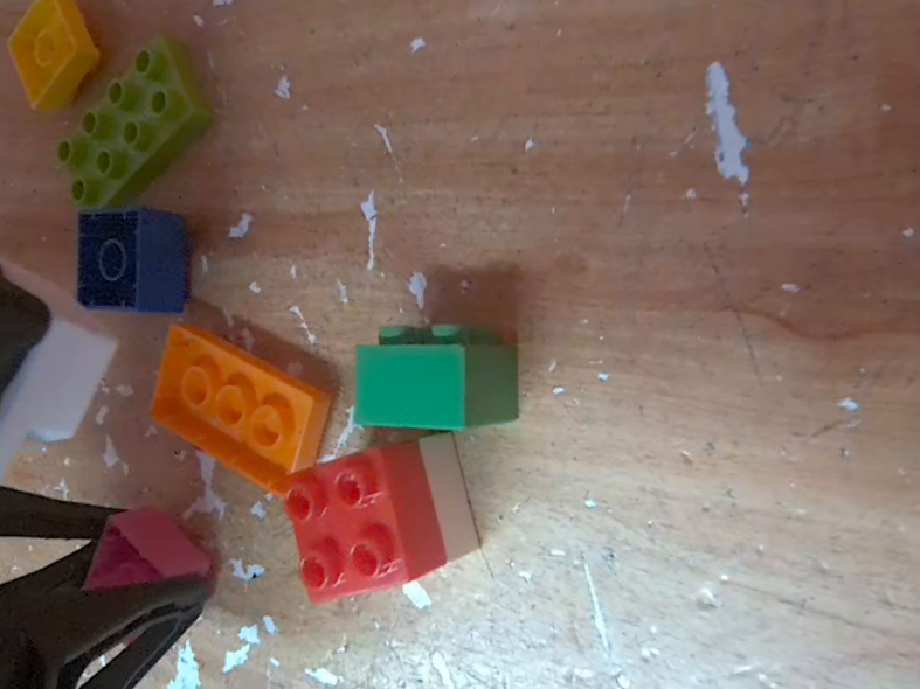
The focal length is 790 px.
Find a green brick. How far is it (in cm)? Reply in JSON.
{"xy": [437, 380], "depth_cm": 19.0}
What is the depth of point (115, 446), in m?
0.297
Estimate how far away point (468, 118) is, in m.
0.222
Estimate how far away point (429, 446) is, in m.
0.212
